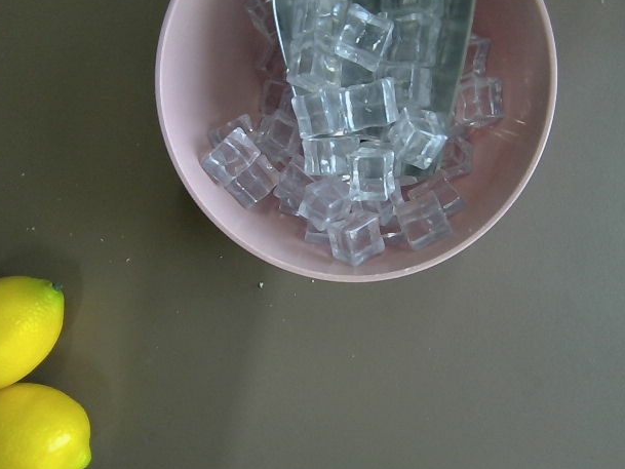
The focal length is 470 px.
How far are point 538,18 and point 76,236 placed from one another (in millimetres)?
325

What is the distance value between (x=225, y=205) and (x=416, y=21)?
13.9 centimetres

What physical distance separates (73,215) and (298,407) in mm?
217

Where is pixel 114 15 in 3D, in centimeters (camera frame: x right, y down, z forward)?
(-14.0, -15.5, 33.5)

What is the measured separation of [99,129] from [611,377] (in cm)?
40.8

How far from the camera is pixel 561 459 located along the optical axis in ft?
1.130

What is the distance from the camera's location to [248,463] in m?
0.355

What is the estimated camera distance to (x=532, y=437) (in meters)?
0.344

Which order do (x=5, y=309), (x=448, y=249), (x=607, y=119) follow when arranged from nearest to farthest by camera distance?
(x=448, y=249) < (x=5, y=309) < (x=607, y=119)

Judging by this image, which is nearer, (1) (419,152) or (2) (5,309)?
(1) (419,152)

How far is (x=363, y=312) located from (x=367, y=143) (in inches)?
5.47

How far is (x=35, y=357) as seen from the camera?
0.314 m

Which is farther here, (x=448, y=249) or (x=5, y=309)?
(x=5, y=309)

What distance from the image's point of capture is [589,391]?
34.0 cm

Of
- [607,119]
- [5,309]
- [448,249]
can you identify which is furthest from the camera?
[607,119]

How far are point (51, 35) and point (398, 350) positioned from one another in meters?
0.336

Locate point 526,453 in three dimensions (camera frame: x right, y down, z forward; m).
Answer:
(0.156, 0.160, 0.345)

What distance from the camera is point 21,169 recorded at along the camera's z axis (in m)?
0.346

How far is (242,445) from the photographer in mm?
354

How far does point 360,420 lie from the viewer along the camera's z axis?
1.145 feet

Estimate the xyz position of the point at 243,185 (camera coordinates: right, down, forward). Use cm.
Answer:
(-4.0, -2.9, 27.6)

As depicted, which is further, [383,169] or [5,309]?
[5,309]

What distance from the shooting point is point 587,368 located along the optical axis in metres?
0.339
